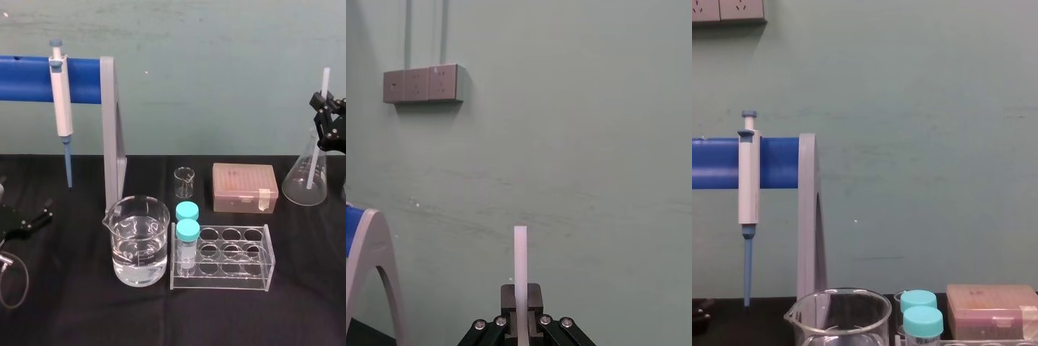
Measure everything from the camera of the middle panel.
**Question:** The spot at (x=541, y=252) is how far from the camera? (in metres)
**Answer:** The spot at (x=541, y=252) has a depth from the camera of 0.707 metres.

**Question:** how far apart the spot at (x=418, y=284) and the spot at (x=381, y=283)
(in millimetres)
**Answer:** As the crow flies, the spot at (x=418, y=284) to the spot at (x=381, y=283) is 154 millimetres.

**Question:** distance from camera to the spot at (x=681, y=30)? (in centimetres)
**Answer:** In this image, the depth of the spot at (x=681, y=30) is roughly 58.1 centimetres.

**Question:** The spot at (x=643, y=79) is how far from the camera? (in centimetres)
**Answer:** The z-distance from the camera to the spot at (x=643, y=79) is 60.9 centimetres.

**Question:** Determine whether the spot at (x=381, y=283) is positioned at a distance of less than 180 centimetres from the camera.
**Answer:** Yes

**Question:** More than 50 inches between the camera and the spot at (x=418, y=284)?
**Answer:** No

